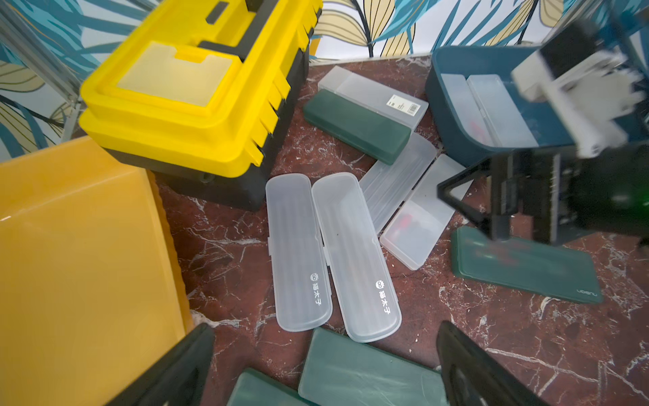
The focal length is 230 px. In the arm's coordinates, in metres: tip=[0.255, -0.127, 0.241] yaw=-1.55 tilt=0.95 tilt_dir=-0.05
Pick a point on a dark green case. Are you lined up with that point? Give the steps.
Dark green case: at (377, 136)
Where the gripper would land if lowered vertically: (306, 329)
Error right in the image ~ 0.111 m
Error up in the image ~ 0.276 m
Image right, in the arm's axes = (cos(yaw), sin(yaw)) = (cos(-1.55), sin(-1.55)) = (0.021, -1.000)
Image up, in the arm's axes = (-sin(yaw), cos(yaw)) = (1.000, 0.021)
Move = error right * image right + error up * image up = 0.111 * (0.021, -1.000) + 0.276 * (1.000, 0.021) = (0.278, -0.105) m
New position = tip + move = (0.255, -0.127) + (0.278, -0.105) = (0.533, -0.232) m
Length of the move = sqrt(0.278**2 + (-0.105)**2) = 0.297 m
Lined up (within 0.02 m)? 0.297 >= 0.02, so no
